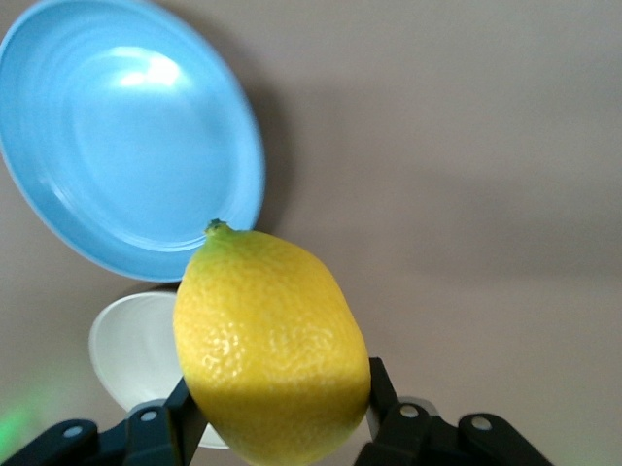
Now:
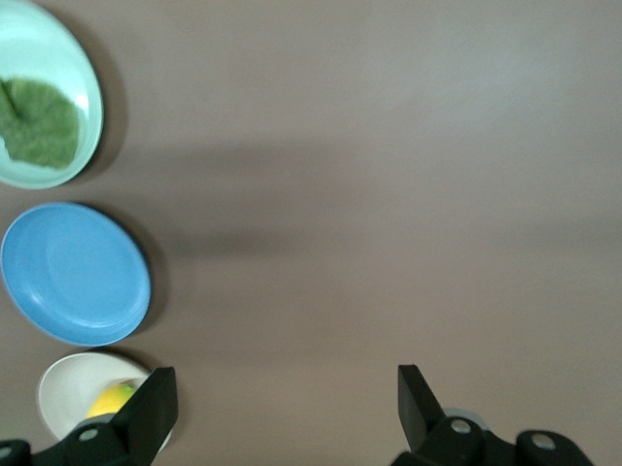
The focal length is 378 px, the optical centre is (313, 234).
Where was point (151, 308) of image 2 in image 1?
[255, 220]
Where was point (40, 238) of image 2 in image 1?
[60, 91]
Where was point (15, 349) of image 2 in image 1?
[53, 282]
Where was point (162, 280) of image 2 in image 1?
[278, 168]
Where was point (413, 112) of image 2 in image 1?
out of view
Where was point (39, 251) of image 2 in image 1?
[63, 118]
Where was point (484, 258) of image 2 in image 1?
out of view
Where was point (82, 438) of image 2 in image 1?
on the gripper
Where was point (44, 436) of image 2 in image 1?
[108, 396]
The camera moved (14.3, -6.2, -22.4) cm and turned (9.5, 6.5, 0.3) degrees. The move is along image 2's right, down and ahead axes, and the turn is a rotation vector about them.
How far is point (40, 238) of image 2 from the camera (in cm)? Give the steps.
In image 1: (60, 91)
Lens distortion: small
Corrected for the turn = (60, 91) rotated by (-9.5, -6.5, -0.3) degrees = (7, 151)
Disparity in y = 151 - 238 = -87 px
Pixels from centre = 151 - 234 = -83 px
Depth = (focal length * move down - pixels from centre * move ahead) / disparity = (378 * (-6.2) - (-83) * (-22.4)) / (-87) = (-2343.6 - 1859.2) / (-87) = -4202.8 / (-87) = 48.3 cm
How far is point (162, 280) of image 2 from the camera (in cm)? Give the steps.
In image 1: (278, 168)
Lens distortion: small
Corrected for the turn = (278, 168) rotated by (-9.5, -6.5, -0.3) degrees = (235, 231)
Disparity in x = 235 - 162 = 73 px
Pixels from centre = 235 - 313 = -78 px
Depth = (focal length * move right - pixels from centre * move ahead) / disparity = (378 * 14.3 - (-78) * (-22.4)) / 73 = (5405.4 - 1747.2) / 73 = 3658.2 / 73 = 50.1 cm
